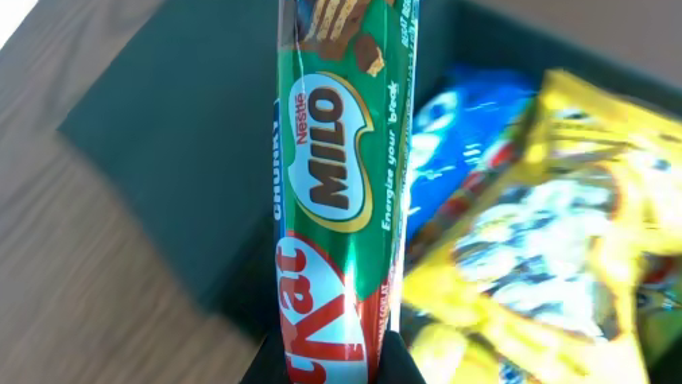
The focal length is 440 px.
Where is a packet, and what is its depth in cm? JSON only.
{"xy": [529, 276], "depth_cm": 19.4}
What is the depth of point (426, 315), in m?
0.206
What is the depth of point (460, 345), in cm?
18.8
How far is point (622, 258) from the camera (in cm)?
19.5
